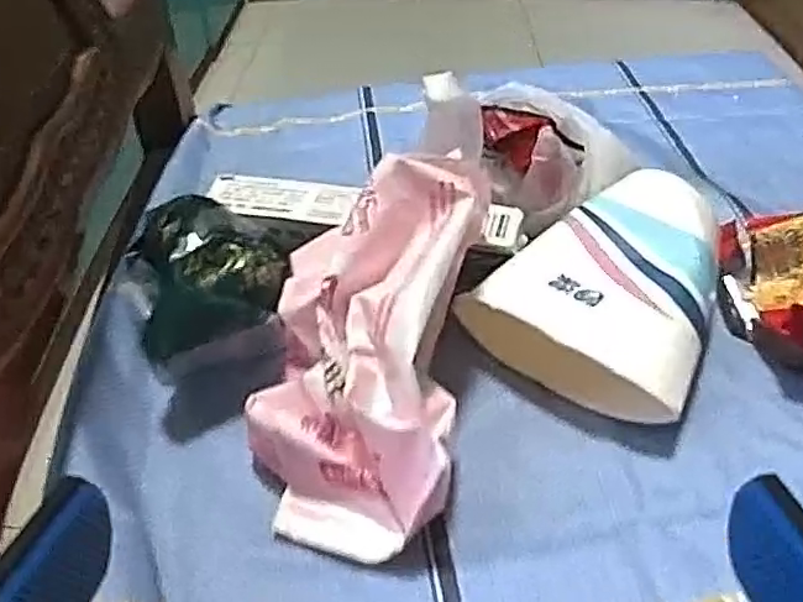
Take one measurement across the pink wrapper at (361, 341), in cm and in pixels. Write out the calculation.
True size ≈ 12.5 cm
Endpoints: (332, 553), (387, 157)
Size in pixels = √((387 − 332)² + (553 − 157)²) = 400 px
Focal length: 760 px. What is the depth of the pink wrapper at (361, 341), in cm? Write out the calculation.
Depth = focal length × true size / size in pixels = 760 × 12.5 / 400 = 23.8 cm
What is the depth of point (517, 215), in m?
0.296
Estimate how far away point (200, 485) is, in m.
0.244
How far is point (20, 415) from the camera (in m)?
0.186
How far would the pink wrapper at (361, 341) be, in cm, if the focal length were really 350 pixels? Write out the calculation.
Depth = focal length × true size / size in pixels = 350 × 12.5 / 400 = 10.9 cm
